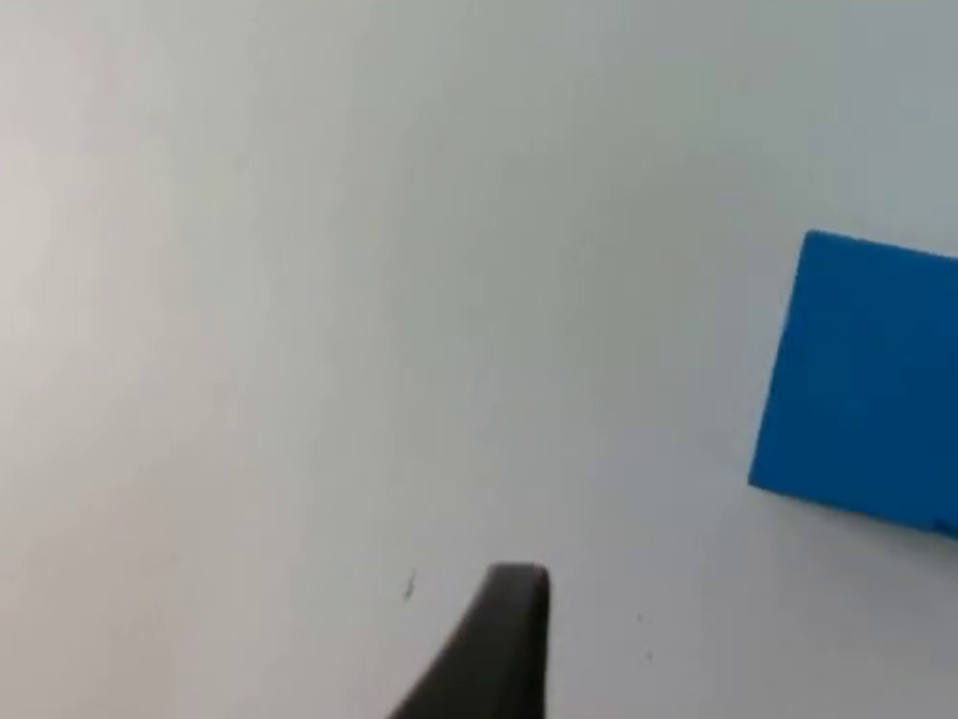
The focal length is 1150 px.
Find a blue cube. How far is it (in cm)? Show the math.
Pixel: (922, 371)
Edges: (889, 520), (947, 258)
Size in pixels = sqrt((947 - 889)^2 + (520 - 258)^2) = 268 px
True size: about 5.1 cm
Depth = focal length * true size / size in pixels = 1150 * 5.1 / 268 = 21.9 cm
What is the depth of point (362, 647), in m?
0.275
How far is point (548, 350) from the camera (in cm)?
28.2
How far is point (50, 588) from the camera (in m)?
0.290
